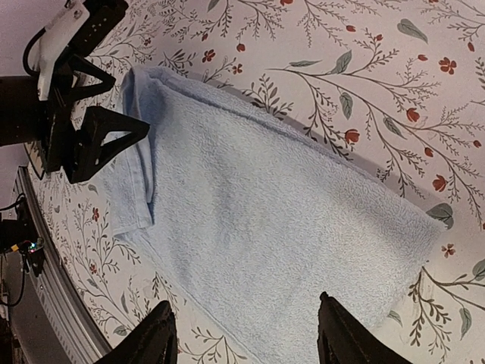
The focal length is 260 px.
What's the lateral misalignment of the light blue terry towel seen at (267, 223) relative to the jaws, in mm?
right by 17
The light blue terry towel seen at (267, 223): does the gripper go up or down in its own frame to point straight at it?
down
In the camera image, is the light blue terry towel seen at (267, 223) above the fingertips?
yes
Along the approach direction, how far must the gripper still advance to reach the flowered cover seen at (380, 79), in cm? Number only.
13.4
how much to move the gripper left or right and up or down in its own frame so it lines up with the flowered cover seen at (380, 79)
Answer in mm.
right by 110 / up by 85
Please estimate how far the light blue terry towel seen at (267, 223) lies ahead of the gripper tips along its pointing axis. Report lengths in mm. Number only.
99
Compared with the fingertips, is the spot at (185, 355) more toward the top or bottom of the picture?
bottom
